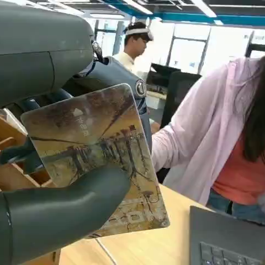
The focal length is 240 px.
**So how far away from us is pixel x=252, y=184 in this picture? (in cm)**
66.1 cm.

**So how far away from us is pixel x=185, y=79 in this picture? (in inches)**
38.7 in.

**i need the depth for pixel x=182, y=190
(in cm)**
70.0 cm.

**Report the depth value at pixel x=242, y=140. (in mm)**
626 mm.

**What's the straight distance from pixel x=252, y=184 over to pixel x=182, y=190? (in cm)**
18.8 cm.

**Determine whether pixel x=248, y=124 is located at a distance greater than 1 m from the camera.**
No.

